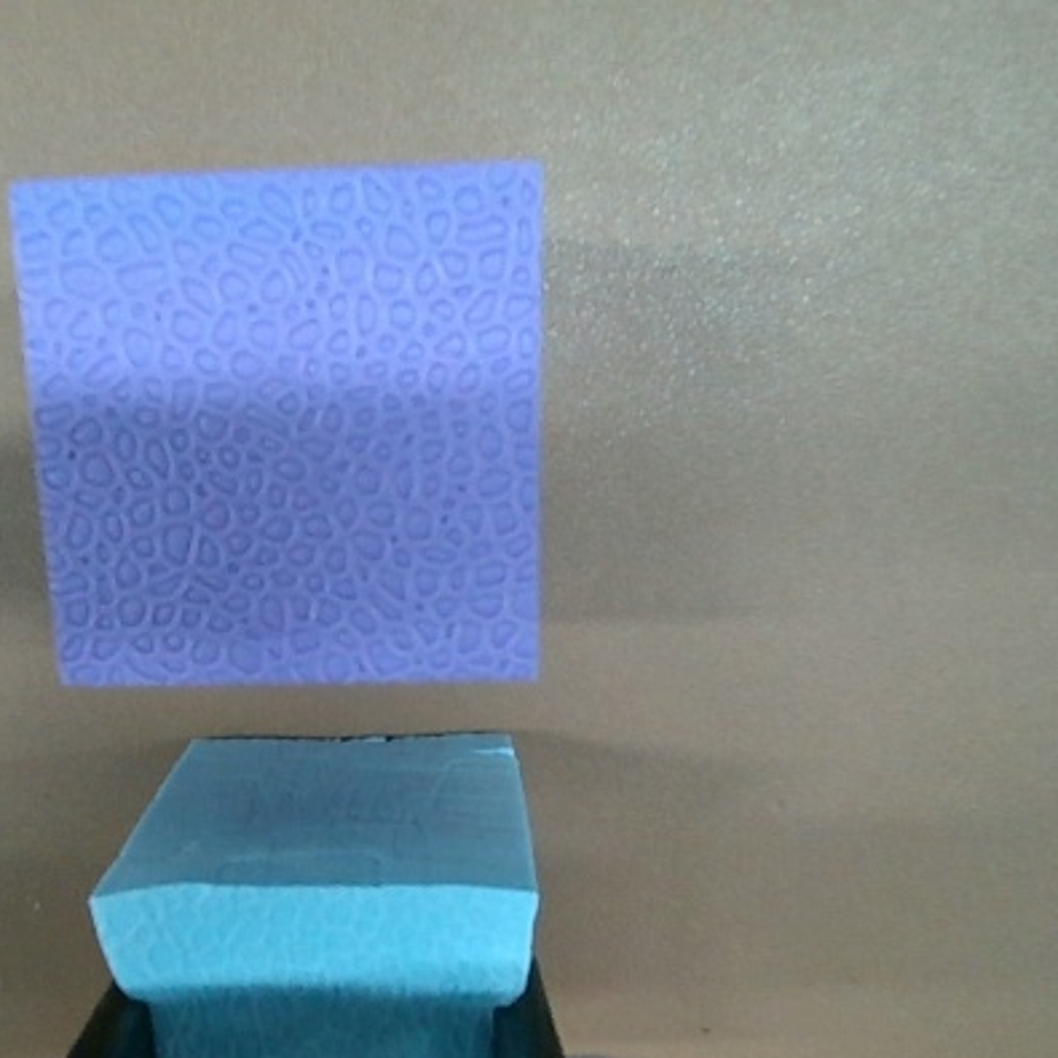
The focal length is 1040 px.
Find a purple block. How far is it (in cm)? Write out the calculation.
Position in the image: (282, 360)
Opposite edges: (275, 173), (285, 682)
Span in the image = √((285 − 275)² + (682 − 173)²) = 509 px
True span ≈ 8.5 cm
Distance from the camera = focal length × true span / span in the image = 1040 × 8.5 / 509 = 17.4 cm
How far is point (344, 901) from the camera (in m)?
0.142
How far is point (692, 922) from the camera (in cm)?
19.7
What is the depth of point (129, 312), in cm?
17.0
